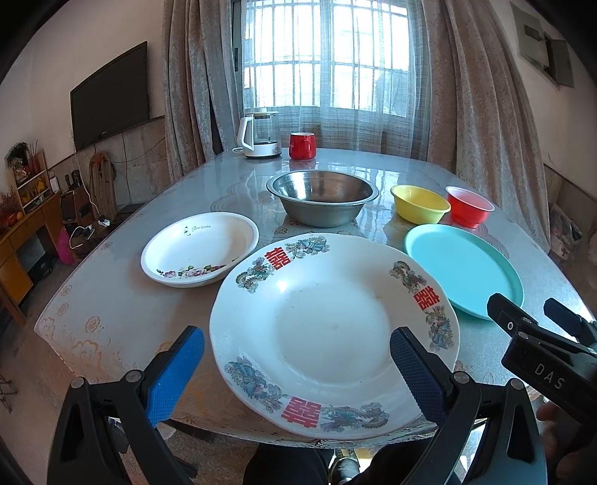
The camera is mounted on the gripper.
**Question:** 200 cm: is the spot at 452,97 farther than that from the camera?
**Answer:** no

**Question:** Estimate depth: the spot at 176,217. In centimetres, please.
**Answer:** ~38.2 cm

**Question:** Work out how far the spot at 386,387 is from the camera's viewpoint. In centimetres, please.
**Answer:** ~13.4 cm

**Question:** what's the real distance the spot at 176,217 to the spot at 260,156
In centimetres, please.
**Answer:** ~43.7 cm

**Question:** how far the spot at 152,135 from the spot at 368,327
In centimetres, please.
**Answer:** ~166.1 cm

